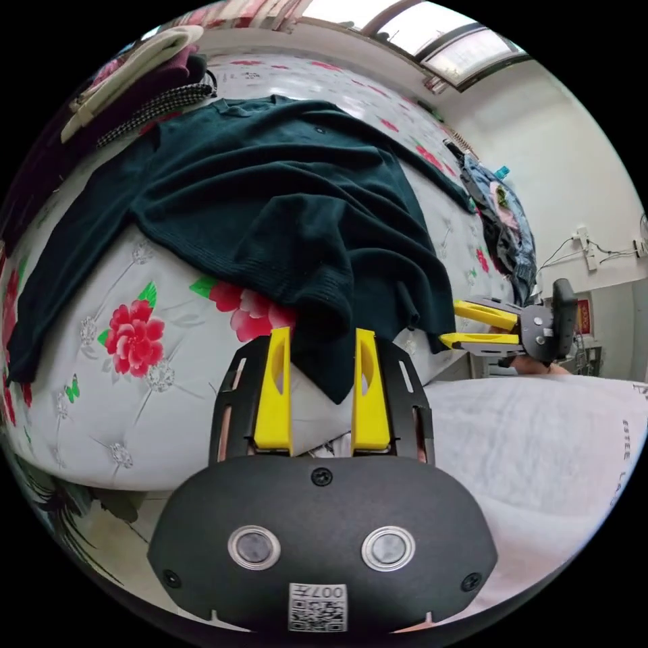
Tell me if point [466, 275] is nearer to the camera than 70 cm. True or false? true
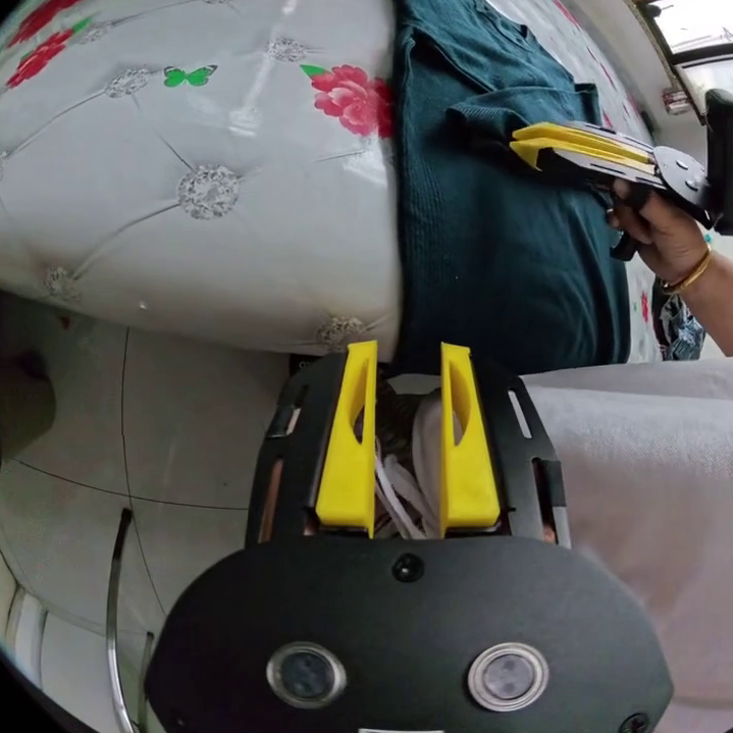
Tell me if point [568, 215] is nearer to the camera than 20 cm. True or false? false
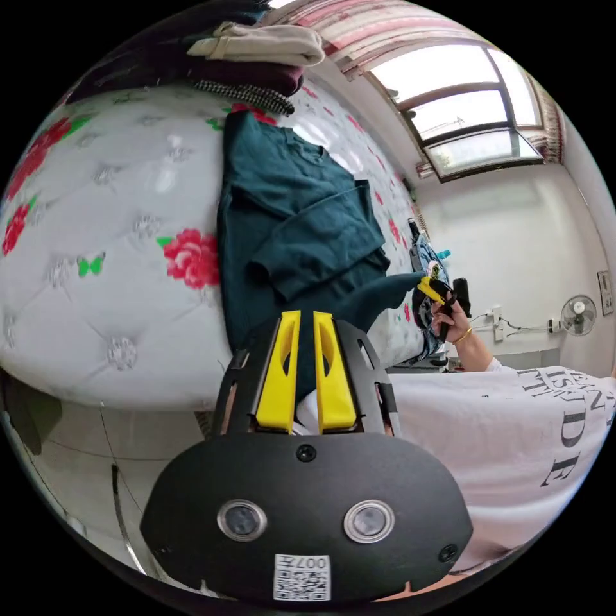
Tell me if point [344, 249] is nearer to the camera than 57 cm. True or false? true
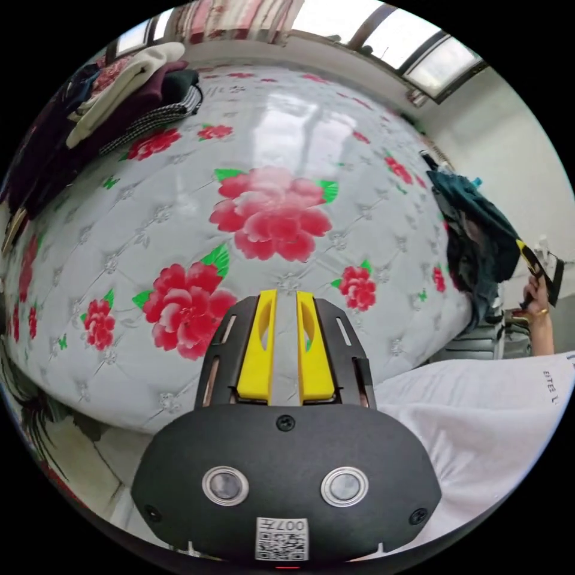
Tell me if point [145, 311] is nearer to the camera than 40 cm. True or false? true
